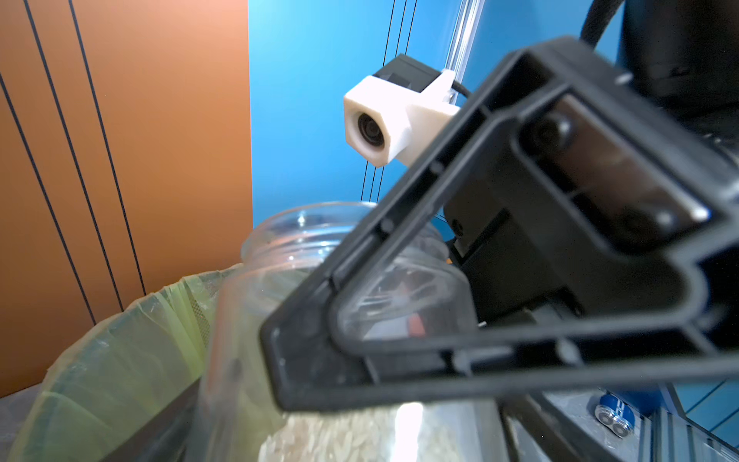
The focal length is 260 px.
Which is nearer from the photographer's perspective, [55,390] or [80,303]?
[55,390]

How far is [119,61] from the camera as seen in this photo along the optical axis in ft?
1.118

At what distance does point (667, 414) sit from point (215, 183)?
3.439 ft

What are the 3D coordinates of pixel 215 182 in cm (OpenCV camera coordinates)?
(-27.1, -7.7, 48.1)

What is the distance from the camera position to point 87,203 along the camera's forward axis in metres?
0.376

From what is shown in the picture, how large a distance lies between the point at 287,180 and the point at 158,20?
30.5cm

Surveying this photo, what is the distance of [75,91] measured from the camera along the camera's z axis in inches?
12.85

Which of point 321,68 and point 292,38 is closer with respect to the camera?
point 292,38

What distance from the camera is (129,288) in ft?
1.511

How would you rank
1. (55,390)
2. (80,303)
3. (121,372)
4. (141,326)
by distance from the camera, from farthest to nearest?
(80,303)
(141,326)
(121,372)
(55,390)

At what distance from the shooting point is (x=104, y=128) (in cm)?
35.8

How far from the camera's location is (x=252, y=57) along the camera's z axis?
0.441 m

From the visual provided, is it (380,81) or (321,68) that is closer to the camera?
(380,81)

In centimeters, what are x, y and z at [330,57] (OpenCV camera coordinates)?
(-6.4, -32.4, 52.7)

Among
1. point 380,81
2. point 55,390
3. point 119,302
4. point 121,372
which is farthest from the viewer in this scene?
point 119,302

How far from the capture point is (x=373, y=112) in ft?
0.395

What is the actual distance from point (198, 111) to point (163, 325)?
0.319 meters

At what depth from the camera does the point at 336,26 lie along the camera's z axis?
50.9 centimetres

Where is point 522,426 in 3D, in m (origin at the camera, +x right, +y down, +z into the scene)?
(0.043, 0.050, 0.069)

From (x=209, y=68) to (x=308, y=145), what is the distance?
21.9 centimetres

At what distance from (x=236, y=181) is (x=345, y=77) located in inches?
12.34

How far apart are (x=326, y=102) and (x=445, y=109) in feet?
1.681

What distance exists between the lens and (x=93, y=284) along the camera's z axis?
0.423 m
